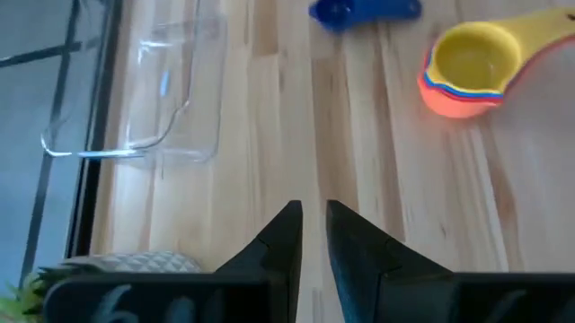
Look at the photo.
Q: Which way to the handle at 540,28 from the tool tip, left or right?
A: right
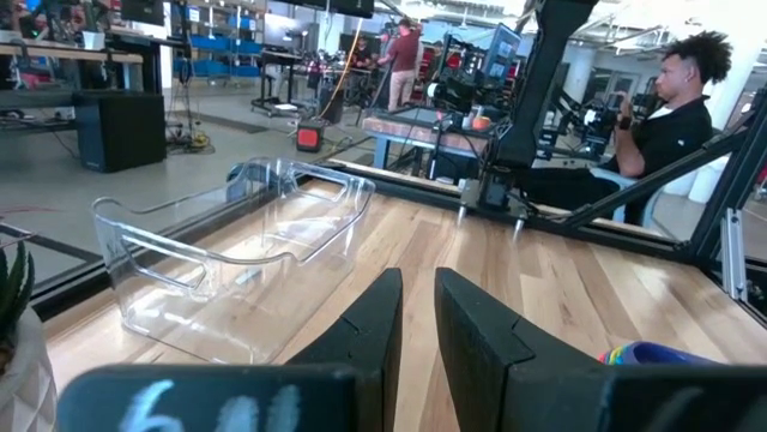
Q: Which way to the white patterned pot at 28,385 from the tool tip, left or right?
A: left
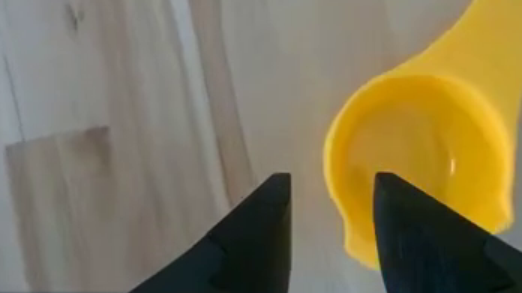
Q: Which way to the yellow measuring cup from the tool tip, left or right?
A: right
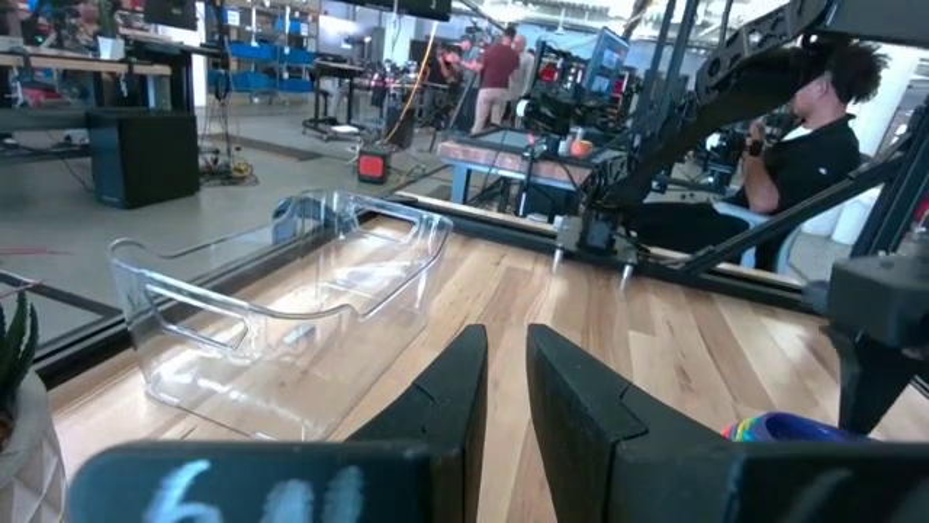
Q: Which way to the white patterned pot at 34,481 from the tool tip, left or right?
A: left
